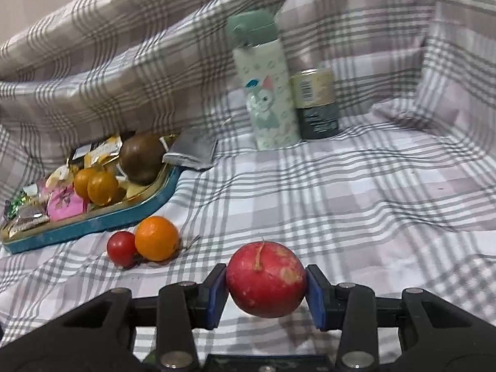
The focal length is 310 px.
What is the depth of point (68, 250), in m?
0.298
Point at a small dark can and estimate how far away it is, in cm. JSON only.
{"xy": [316, 104], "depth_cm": 39.0}
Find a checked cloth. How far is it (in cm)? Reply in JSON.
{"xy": [405, 213], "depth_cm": 24.0}
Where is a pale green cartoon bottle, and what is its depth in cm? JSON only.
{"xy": [265, 90], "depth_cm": 37.1}
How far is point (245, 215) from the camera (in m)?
0.299
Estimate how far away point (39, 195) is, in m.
0.355
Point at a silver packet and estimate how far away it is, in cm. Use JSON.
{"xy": [191, 150], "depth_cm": 40.1}
